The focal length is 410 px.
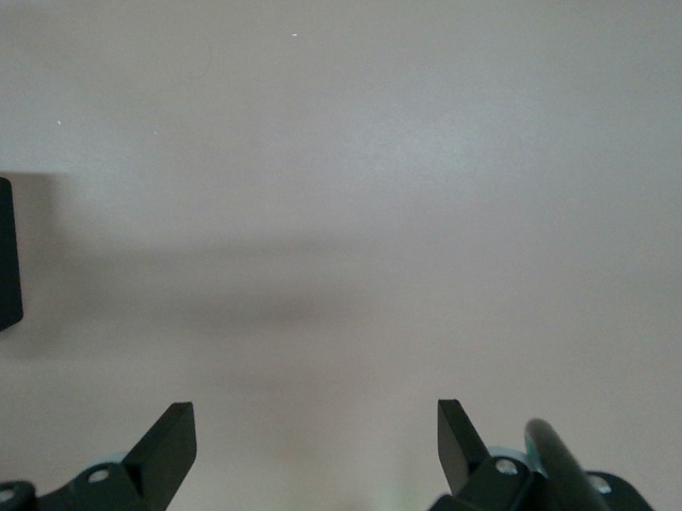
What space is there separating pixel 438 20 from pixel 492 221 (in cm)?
29.0

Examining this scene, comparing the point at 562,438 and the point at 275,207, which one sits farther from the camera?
the point at 562,438

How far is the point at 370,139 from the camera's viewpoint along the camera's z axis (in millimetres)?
590

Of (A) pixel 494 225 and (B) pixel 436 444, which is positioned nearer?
(A) pixel 494 225

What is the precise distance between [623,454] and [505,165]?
50.2 cm

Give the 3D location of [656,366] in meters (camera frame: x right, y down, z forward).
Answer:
(0.483, 0.169, 0.630)

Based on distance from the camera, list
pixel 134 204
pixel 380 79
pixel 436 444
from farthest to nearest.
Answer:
pixel 436 444 > pixel 134 204 > pixel 380 79

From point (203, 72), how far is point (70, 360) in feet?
1.643

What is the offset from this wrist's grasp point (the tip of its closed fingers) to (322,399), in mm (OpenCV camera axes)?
(-23, 169, 495)

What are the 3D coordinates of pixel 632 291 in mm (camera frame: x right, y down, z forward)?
(432, 51, 612)

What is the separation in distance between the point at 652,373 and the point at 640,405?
55 millimetres

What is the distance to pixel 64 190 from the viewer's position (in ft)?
2.025

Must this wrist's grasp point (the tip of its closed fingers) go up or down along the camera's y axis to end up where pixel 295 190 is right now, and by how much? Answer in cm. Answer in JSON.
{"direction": "up", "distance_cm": 15.8}

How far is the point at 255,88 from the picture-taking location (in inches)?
22.98

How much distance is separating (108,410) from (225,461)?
21.1 cm

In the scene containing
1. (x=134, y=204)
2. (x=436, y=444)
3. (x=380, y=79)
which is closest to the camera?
(x=380, y=79)

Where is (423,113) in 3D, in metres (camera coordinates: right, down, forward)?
(0.113, -0.203, 0.581)

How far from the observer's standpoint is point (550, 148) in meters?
0.582

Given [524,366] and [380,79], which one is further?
[524,366]

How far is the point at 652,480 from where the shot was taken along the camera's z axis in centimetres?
66.1

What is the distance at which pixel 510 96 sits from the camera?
57.3 centimetres

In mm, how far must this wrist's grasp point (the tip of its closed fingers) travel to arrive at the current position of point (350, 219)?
460

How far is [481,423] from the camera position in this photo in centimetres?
65.5

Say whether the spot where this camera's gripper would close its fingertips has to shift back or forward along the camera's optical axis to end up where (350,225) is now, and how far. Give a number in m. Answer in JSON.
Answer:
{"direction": "forward", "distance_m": 0.447}

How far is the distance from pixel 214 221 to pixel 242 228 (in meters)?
0.043

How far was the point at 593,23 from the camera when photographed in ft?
1.818

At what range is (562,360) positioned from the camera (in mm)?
633
